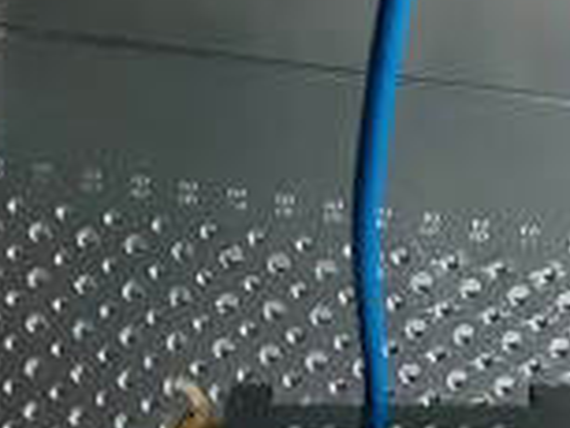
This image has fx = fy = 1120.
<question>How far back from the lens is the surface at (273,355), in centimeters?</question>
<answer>47</answer>
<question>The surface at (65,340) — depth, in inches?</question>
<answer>19</answer>
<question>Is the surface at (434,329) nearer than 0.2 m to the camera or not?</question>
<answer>No</answer>
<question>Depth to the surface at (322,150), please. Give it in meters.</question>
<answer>0.45</answer>
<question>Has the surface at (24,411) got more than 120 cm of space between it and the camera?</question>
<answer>No</answer>
